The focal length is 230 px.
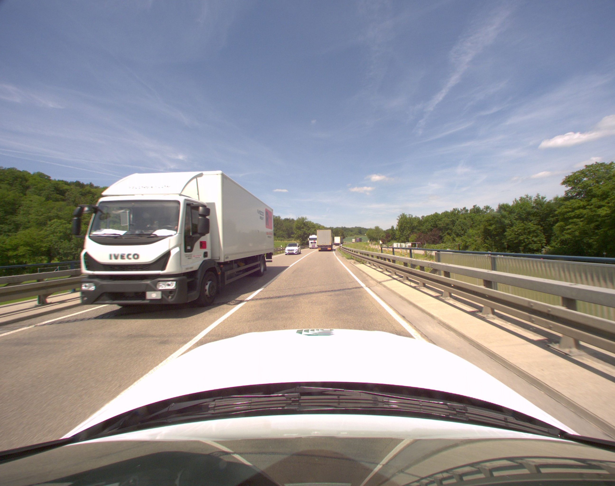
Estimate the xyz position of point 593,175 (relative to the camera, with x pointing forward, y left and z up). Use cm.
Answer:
(3771, -4615, 1067)

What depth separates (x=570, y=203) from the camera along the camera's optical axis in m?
37.4

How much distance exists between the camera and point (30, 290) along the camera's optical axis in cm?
551

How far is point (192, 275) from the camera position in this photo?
5.68 m

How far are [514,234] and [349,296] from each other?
65818 millimetres

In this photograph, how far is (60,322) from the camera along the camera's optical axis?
4788 millimetres

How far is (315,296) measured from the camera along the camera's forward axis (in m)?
6.80

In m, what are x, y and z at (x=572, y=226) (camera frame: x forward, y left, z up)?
(35.50, -40.20, 2.29)

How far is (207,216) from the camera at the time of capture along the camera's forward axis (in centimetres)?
639

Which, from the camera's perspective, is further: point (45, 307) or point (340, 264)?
point (340, 264)

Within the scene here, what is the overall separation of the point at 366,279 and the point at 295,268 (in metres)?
5.43

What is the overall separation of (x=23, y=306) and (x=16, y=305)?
24 centimetres

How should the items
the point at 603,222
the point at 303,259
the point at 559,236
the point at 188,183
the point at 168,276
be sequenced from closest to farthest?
1. the point at 168,276
2. the point at 188,183
3. the point at 303,259
4. the point at 603,222
5. the point at 559,236

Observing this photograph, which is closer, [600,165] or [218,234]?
[218,234]

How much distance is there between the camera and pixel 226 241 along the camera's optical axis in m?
7.32

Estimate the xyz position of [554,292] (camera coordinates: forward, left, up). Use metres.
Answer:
(2.93, -3.08, -0.64)

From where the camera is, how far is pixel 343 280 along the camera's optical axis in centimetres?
957

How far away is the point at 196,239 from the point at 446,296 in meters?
6.25

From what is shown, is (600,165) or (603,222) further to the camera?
(600,165)

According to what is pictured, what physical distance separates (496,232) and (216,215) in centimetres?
7888

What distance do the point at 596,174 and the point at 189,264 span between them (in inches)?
2372

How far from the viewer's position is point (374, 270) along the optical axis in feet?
38.0

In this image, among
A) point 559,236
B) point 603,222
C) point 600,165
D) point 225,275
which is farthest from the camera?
point 559,236
